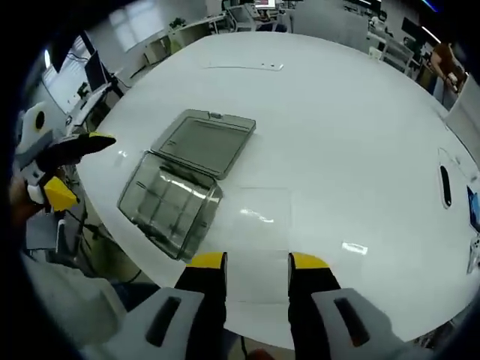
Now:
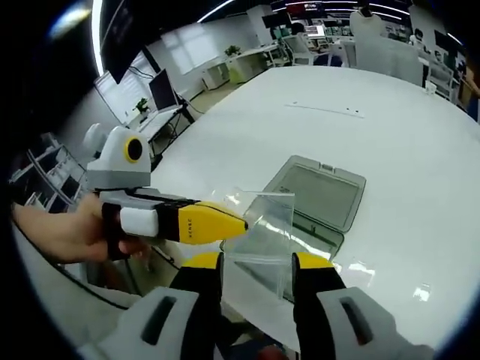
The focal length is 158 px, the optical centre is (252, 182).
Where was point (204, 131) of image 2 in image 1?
[127, 103]
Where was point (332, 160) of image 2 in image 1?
[230, 110]
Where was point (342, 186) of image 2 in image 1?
[231, 132]
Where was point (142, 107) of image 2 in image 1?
[82, 92]
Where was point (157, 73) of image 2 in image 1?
[91, 56]
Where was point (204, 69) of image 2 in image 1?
[146, 43]
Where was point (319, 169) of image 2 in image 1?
[209, 119]
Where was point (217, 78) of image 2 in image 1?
[159, 52]
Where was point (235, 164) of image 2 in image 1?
[144, 129]
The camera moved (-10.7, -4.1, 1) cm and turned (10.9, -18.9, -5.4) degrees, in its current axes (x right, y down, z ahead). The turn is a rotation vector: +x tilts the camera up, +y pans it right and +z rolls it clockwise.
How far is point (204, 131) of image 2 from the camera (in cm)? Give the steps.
In image 1: (127, 103)
Lens distortion: too large to triangulate
Depth ≈ 62.8 cm
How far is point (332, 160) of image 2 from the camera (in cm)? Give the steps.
In image 1: (230, 110)
Lens distortion: too large to triangulate
Depth ≈ 32.0 cm
